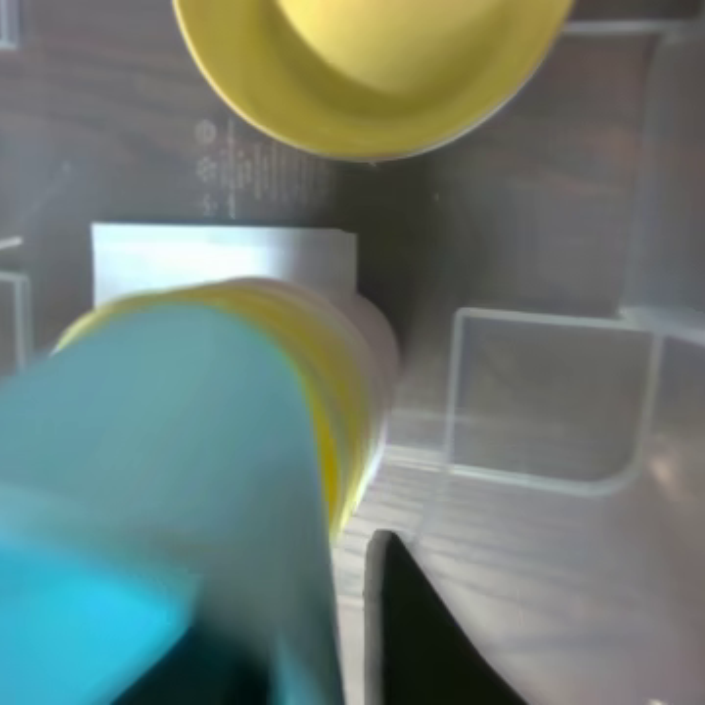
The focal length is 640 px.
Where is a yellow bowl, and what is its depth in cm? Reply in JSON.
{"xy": [365, 79], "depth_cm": 20.8}
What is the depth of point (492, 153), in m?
0.24
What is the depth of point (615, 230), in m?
0.23
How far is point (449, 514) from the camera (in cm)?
27.4
